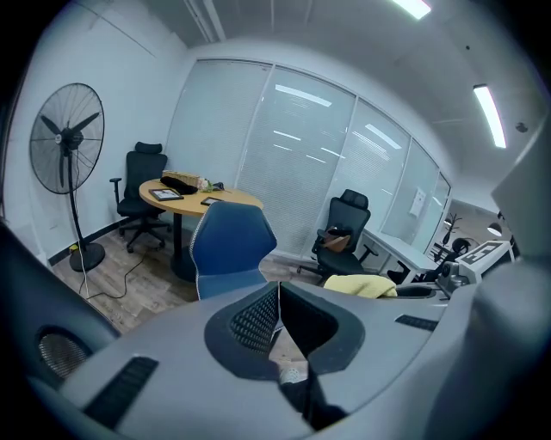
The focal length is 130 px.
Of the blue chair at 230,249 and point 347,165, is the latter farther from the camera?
yes

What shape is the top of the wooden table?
The wooden tabletop is round.

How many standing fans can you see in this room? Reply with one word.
One

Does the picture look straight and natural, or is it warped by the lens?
Warped by a fisheye lens, with dark corners

